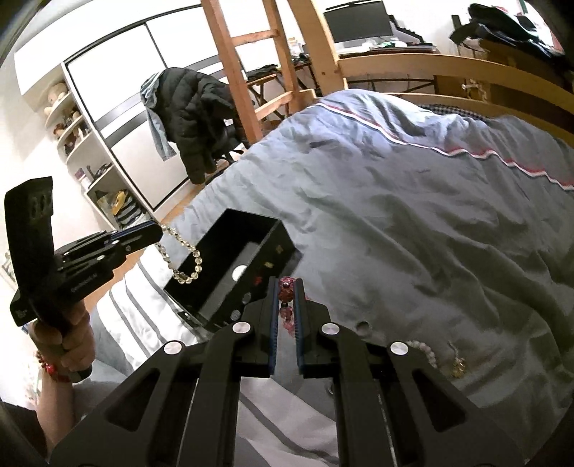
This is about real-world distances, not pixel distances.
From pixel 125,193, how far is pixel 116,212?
8.3 inches
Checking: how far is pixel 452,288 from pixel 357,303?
4.9 inches
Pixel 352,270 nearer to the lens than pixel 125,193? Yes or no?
Yes
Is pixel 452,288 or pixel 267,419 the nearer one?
Pixel 267,419
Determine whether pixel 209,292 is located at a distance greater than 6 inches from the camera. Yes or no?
Yes
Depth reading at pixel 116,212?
66.0 inches
